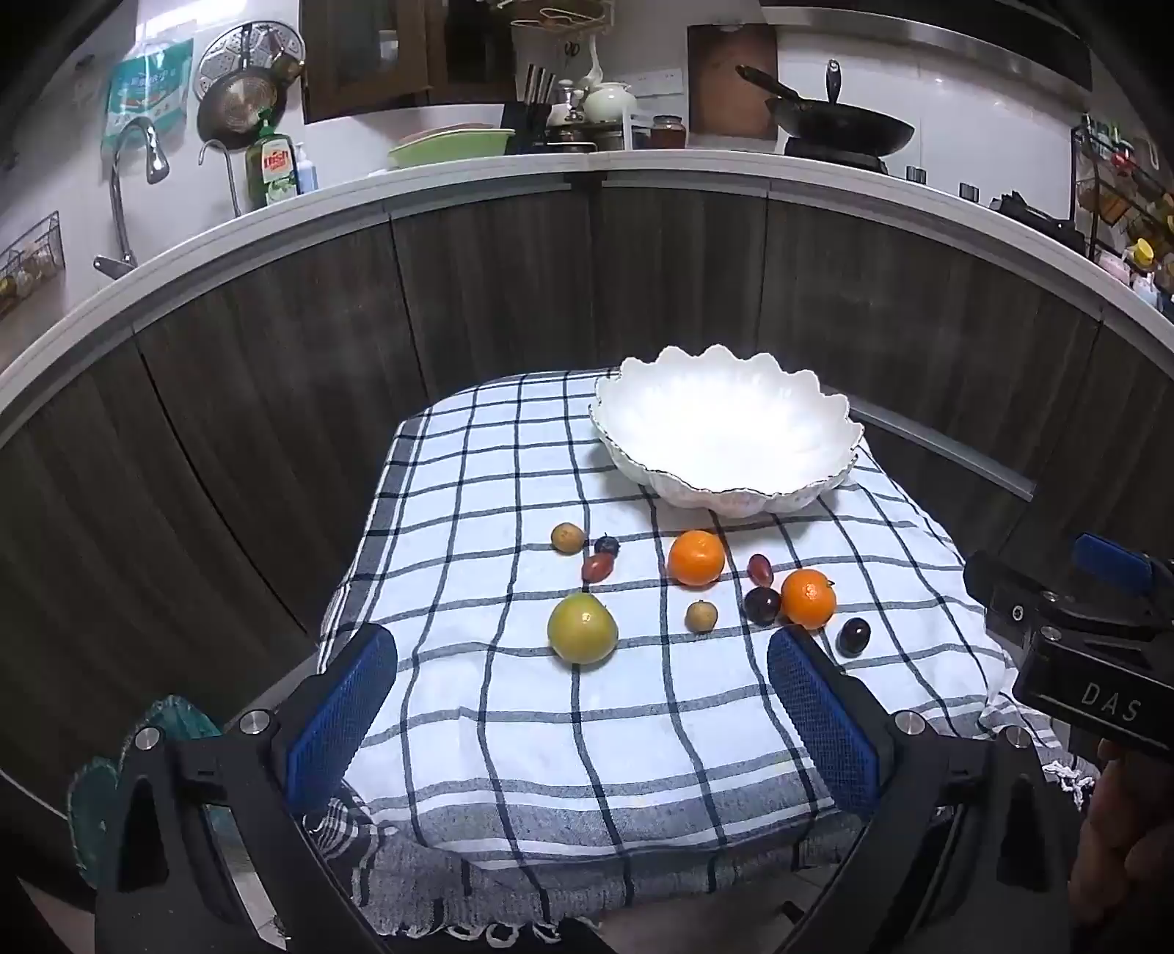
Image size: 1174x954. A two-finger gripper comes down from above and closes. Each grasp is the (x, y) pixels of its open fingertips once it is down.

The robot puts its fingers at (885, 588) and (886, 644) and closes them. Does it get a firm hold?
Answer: No

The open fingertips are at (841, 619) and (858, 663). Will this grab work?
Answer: Yes

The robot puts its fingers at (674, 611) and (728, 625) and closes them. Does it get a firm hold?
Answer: Yes

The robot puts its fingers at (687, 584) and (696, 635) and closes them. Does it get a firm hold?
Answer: No

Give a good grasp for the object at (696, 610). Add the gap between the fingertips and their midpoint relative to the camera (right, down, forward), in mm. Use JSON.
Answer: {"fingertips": [[671, 613], [729, 626]], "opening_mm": 44, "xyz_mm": [87, 88, 311]}

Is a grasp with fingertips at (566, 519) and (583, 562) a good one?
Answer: Yes

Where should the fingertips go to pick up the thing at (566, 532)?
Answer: [[526, 547], [608, 535]]

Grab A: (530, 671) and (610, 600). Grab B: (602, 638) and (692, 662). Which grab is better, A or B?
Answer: A

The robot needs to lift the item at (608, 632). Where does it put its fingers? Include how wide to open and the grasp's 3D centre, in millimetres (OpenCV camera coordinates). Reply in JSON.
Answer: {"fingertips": [[536, 647], [632, 636]], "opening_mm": 67, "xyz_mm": [2, 98, 297]}

